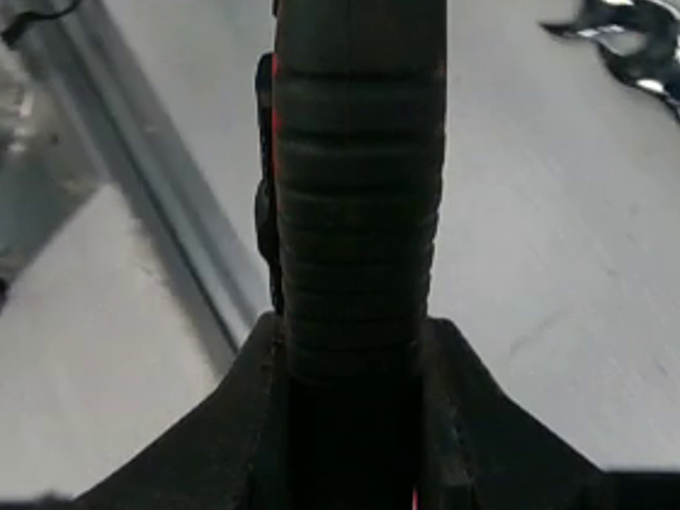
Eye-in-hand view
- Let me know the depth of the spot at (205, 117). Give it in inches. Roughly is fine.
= 17
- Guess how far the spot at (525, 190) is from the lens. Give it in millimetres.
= 351
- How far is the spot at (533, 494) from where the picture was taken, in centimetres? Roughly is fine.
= 8
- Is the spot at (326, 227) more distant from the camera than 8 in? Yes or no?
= no
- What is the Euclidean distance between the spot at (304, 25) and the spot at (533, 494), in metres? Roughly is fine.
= 0.05
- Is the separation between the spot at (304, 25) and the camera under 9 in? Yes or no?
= yes
